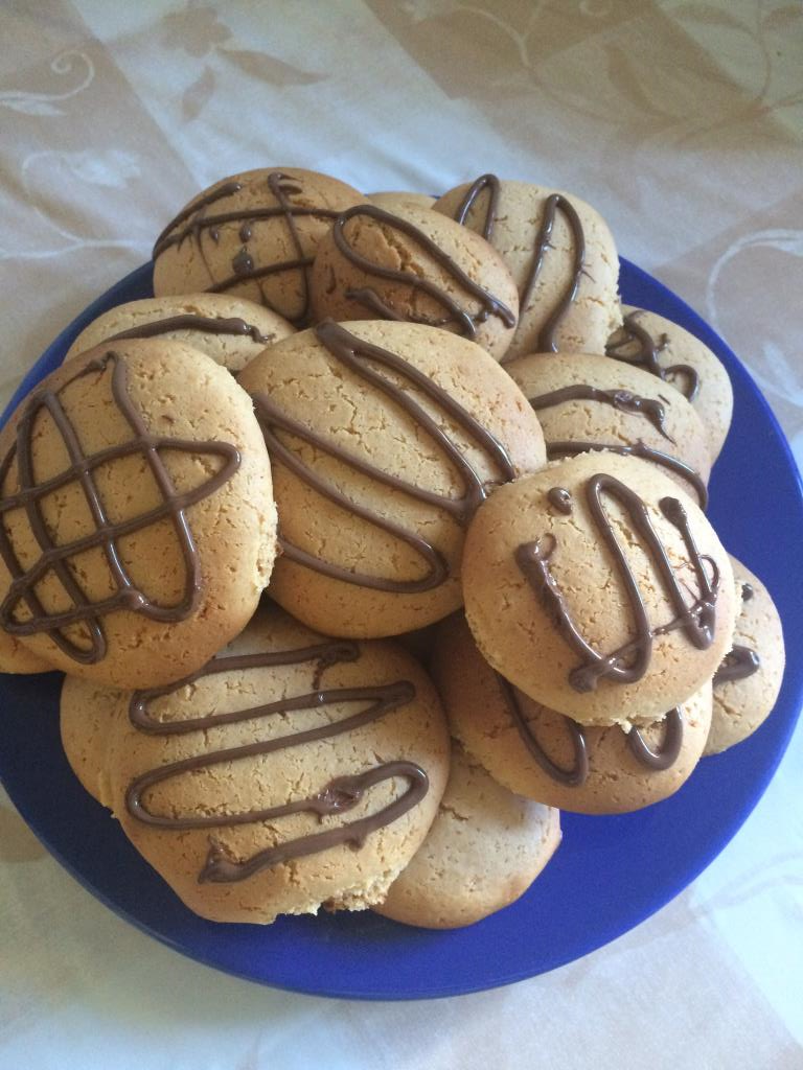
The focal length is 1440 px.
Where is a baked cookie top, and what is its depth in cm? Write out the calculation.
Pixel: (599, 588)
Edge pixels: (490, 498), (709, 678)
Size in the image = √((709 - 490)² + (678 - 498)²) = 283 px
Real size ≈ 6.1 cm
Depth = focal length × real size / size in the image = 1440 × 6.1 / 283 = 31.0 cm
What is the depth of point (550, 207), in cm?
39.5
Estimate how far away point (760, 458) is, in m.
0.415
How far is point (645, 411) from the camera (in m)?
0.360
